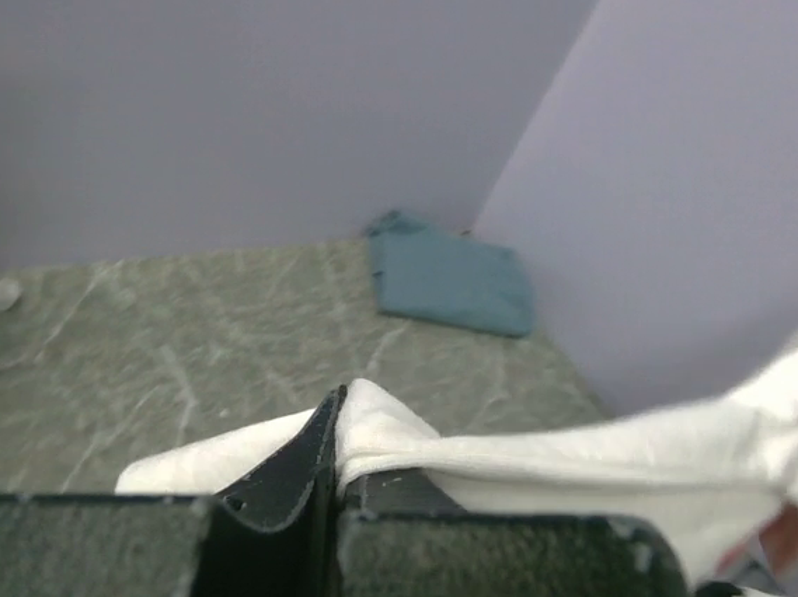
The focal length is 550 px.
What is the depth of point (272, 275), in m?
0.86
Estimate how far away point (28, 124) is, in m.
0.59
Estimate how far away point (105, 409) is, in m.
0.62
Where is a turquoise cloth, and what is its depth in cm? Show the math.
Position in the image: (435, 273)
Opposite edges: (371, 258), (530, 288)
Apparent size = sqrt((530 - 371)**2 + (288 - 258)**2) = 162 px
Physical size ~ 28.7 cm
Distance from the camera = focal length * physical size / apparent size = 550 * 28.7 / 162 = 97.4 cm
